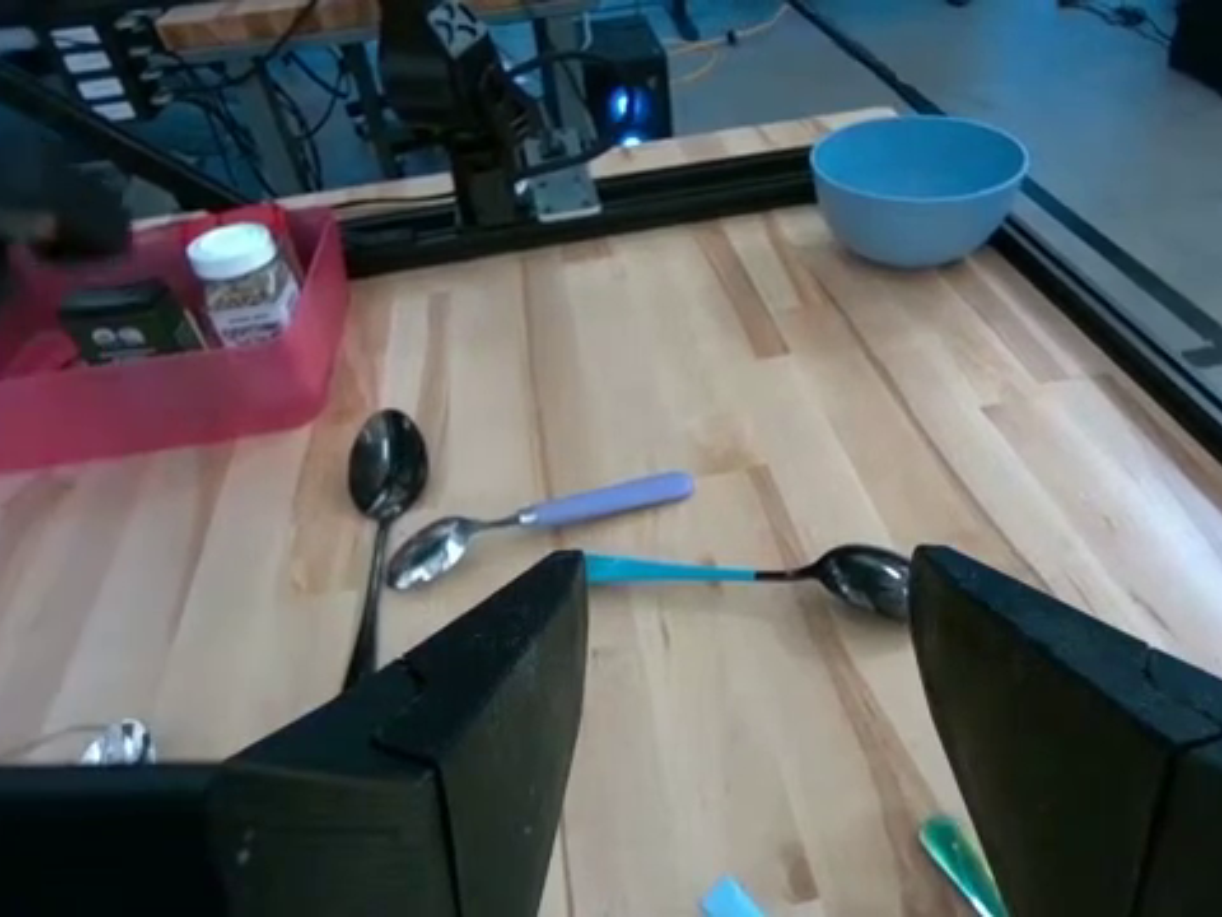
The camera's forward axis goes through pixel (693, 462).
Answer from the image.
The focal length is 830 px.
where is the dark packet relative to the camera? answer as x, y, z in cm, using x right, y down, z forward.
(-33.4, -7.4, 48.5)
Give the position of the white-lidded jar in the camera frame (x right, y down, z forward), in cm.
(-25.4, -9.7, 47.2)
